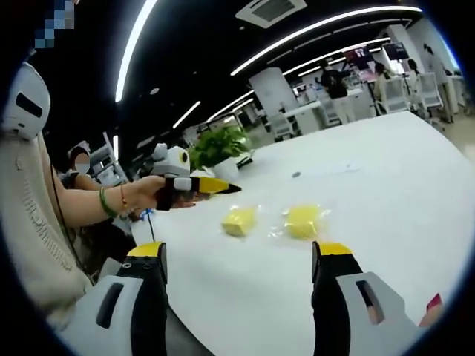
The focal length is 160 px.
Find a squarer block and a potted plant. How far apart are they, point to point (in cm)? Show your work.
Squarer block: pixel (239, 220), depth ≈ 43.0 cm
Potted plant: pixel (219, 144), depth ≈ 84.1 cm
Gap across the image ≈ 31.3 cm
Depth gap = 84.1 − 43.0 = 41.1 cm
Total distance = √(gap across the image² + depth gap²) = √(31.3² + 41.1²) = 51.7 cm
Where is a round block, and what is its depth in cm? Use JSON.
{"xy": [303, 220], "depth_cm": 30.7}
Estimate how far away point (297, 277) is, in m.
0.227
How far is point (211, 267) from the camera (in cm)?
35.4
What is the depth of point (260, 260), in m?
0.309
